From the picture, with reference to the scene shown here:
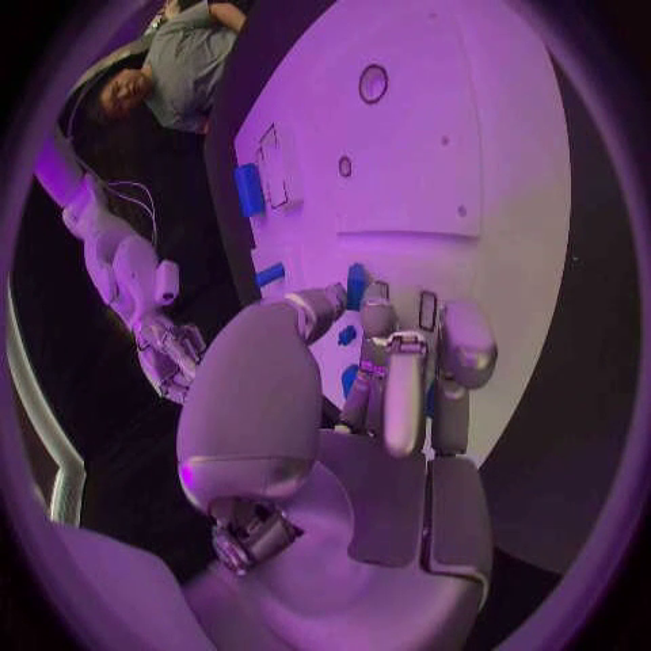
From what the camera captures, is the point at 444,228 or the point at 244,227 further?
the point at 244,227

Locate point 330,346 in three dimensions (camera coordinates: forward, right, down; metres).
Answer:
(0.233, 0.003, 0.021)

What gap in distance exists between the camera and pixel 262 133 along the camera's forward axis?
0.173m

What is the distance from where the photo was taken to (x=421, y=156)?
0.078 m

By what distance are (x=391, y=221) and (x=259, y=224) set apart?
0.717 ft

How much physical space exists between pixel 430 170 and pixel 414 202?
0.061ft

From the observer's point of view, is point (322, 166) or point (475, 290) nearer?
point (475, 290)

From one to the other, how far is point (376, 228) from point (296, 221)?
104 millimetres

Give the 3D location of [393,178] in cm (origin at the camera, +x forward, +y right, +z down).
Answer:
(9.4, 4.0, -7.3)

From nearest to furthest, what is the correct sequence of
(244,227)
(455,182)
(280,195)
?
(455,182), (280,195), (244,227)

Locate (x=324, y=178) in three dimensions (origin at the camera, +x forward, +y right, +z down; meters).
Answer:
(0.135, -0.003, -0.099)

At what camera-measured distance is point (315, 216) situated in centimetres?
16.3

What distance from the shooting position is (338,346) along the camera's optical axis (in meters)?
0.220

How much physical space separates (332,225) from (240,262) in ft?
1.035

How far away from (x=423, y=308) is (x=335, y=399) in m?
0.208

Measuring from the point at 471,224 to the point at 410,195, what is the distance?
0.038 m

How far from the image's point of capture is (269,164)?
0.535ft

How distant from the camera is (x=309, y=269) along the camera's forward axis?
198 millimetres

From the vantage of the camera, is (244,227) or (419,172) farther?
(244,227)

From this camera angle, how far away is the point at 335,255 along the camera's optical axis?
0.534 feet

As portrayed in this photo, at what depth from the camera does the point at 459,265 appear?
0.292 feet

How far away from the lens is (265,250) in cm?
26.0

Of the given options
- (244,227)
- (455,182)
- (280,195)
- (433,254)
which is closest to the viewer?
(455,182)
